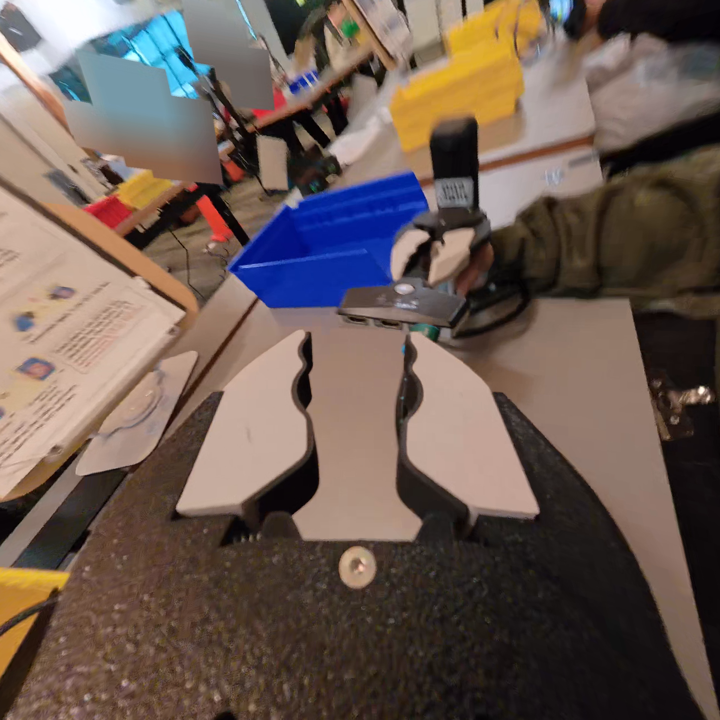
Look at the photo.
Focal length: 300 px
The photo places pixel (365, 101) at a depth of 346 cm.
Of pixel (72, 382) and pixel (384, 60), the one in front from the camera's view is pixel (72, 382).
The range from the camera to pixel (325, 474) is 32 cm.
